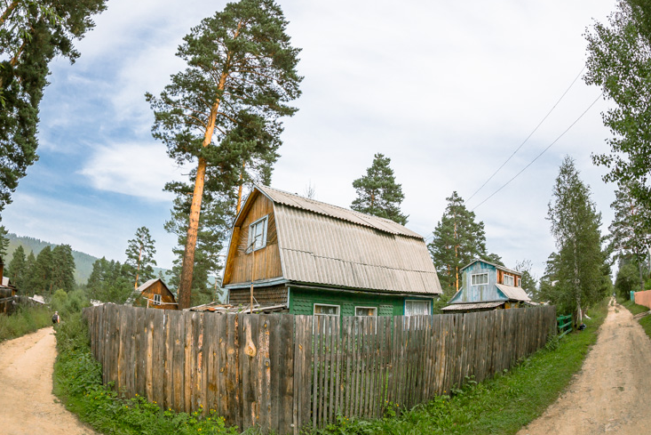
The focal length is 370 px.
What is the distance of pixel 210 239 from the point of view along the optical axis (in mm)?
37214

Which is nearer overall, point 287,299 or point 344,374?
point 344,374

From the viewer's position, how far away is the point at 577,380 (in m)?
10.9

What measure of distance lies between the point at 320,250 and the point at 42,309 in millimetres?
27109

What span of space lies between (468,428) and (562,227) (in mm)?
23854

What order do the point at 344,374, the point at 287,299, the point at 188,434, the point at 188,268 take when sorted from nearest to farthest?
the point at 188,434 → the point at 344,374 → the point at 287,299 → the point at 188,268

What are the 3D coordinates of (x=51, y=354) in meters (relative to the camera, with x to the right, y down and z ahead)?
(-9.48, 4.72, 11.90)

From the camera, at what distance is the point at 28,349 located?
491 inches

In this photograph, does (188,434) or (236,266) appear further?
(236,266)

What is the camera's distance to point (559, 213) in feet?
87.1

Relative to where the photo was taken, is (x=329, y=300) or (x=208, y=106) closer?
(x=329, y=300)

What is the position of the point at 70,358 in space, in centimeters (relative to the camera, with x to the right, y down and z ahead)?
(-743, 408, 1007)

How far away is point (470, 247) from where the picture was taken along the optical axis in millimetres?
44844

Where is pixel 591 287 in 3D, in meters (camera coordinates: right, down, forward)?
(17.06, 4.59, 24.49)

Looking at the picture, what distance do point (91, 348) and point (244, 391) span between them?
6539mm

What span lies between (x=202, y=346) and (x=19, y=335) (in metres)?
14.5

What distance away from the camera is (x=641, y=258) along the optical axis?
44.4 ft

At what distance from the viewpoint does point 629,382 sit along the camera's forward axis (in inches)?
400

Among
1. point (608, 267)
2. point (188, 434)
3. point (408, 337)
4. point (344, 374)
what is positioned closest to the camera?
point (188, 434)

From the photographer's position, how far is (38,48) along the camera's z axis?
14155 millimetres

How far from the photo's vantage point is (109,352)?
827 cm

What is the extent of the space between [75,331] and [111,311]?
15.1 feet

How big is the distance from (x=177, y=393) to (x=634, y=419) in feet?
29.0
